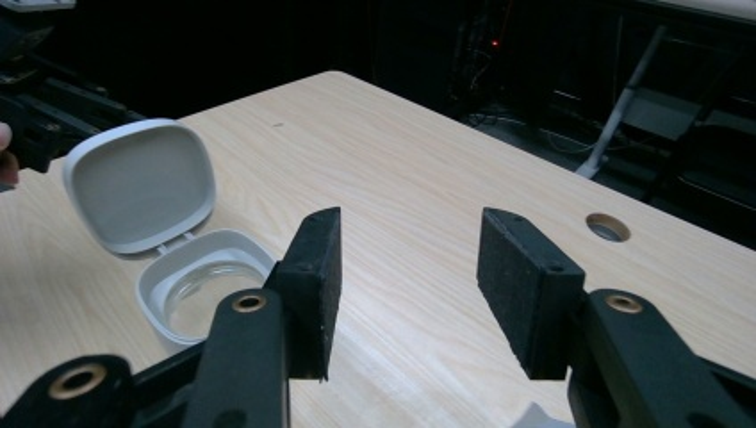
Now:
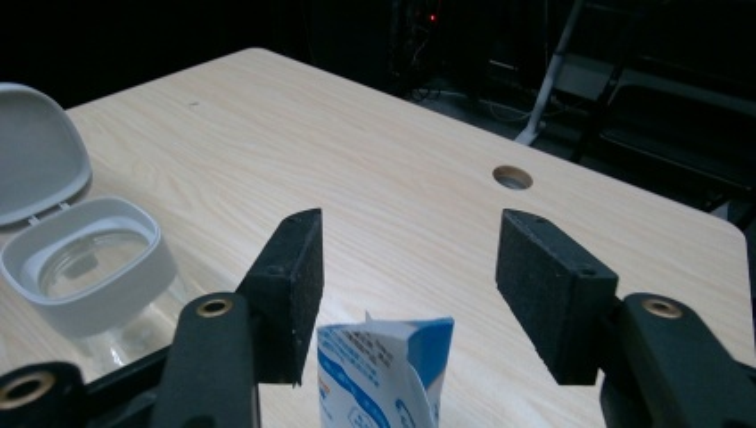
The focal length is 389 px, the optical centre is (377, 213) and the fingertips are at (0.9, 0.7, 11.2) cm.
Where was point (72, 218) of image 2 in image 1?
[194, 247]
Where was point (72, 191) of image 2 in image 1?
[196, 221]
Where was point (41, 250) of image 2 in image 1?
[167, 278]
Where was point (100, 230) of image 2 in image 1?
[218, 261]
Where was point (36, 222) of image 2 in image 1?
[165, 250]
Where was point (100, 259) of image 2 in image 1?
[217, 290]
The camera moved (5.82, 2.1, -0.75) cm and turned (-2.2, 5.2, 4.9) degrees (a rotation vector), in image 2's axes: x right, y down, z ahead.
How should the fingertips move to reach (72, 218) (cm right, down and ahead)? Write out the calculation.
Match in image 1: (194, 247)
Lens distortion: small
Without the rotation = (194, 247) rotated by (2.2, -5.2, -4.9) degrees = (153, 251)
Shift in x = 153 - 72 = 81 px
Pixels from centre = 153 - 377 = -224 px
Depth = (focal length · move right - pixels from centre · move ahead) / shift = (389 · 5.82 - (-224) · (-0.75)) / 81 = (2263.98 - 168) / 81 = 2095.98 / 81 = 25.9 cm
Right of the camera ≈ -20.6 cm
Down from the camera ≈ 0.3 cm
From the fingertips = (right, down, depth) - fingertips = (-20.6, 0.3, 25.9) - (0.9, 0.7, 11.2) = (-21.5, -0.4, 14.7) cm
Would the fingertips close on that exact spot? no
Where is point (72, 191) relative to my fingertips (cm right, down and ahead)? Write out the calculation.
Match in image 1: (196, 221)
Lens distortion: small
Without the rotation = (196, 221) rotated by (2.2, -5.2, -4.9) degrees = (152, 224)
Shift in x = 152 - 72 = 80 px
Pixels from centre = 152 - 377 = -225 px
Depth = (focal length · move right - pixels from centre · move ahead) / shift = (389 · 5.82 - (-225) · (-0.75)) / 80 = (2263.98 - 168.75) / 80 = 2095.23 / 80 = 26.2 cm
Right of the camera ≈ -20.8 cm
Down from the camera ≈ -1.5 cm
From the fingertips = (right, down, depth) - fingertips = (-20.8, -1.5, 26.2) - (0.9, 0.7, 11.2) = (-21.7, -2.2, 15.0) cm
Would the fingertips close on that exact spot? no
